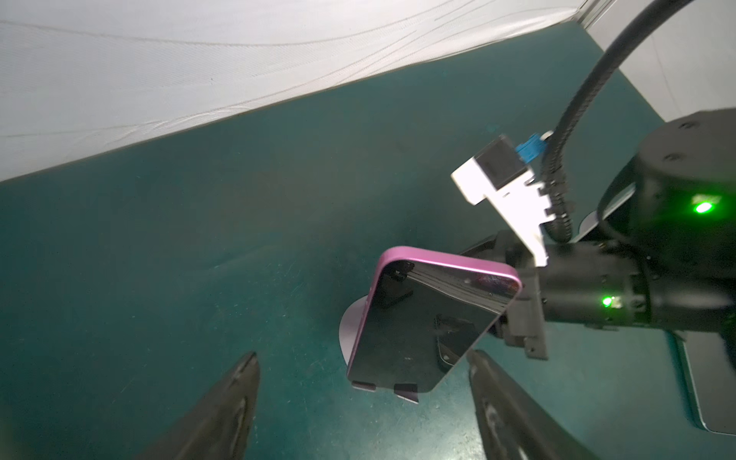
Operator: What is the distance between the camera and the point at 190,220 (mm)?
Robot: 279 millimetres
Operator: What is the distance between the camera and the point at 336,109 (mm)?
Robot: 351 millimetres
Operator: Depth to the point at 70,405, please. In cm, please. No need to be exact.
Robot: 22 centimetres
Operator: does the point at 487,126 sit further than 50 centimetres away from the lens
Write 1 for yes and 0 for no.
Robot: 0
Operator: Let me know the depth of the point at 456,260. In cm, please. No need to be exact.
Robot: 12 centimetres
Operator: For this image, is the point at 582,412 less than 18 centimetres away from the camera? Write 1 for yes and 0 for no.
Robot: 0
